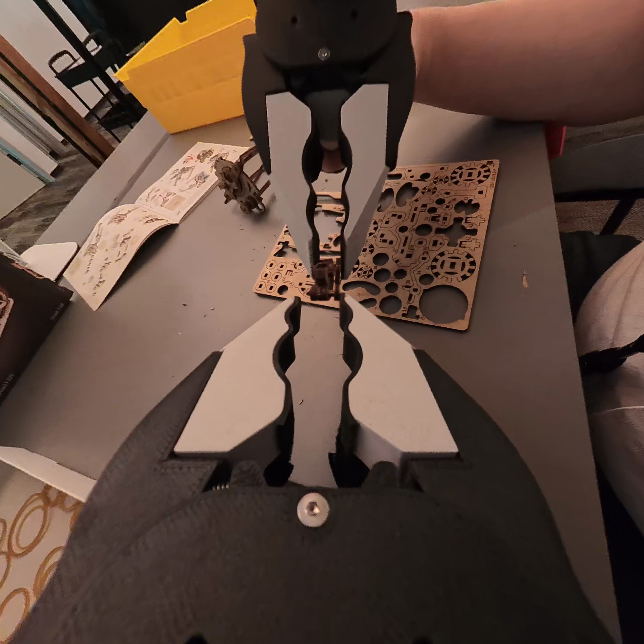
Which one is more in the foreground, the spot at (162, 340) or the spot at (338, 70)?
The spot at (338, 70).
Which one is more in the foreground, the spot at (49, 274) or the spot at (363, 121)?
The spot at (363, 121).
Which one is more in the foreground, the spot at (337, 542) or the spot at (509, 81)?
The spot at (337, 542).
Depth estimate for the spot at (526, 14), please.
Roughly 19.9 cm.
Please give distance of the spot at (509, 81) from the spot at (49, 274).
Roughly 60.7 cm.
